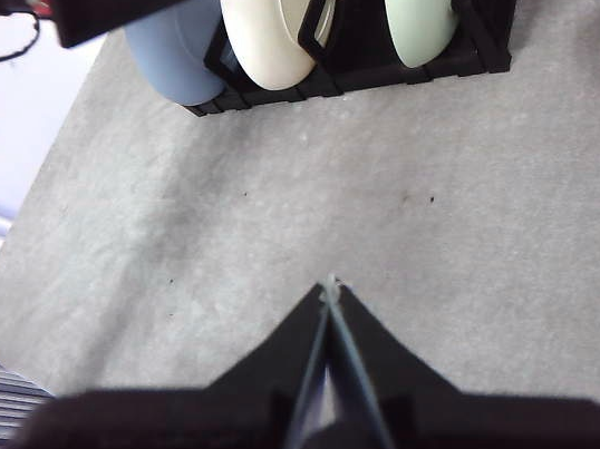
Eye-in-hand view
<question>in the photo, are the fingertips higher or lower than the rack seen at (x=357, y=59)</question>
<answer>Lower</answer>
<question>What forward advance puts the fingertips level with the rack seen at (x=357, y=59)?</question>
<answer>0.394 meters</answer>
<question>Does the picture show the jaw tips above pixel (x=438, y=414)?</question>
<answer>Yes</answer>
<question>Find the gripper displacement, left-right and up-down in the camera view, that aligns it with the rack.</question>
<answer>Right 0.022 meters / up 0.020 meters</answer>
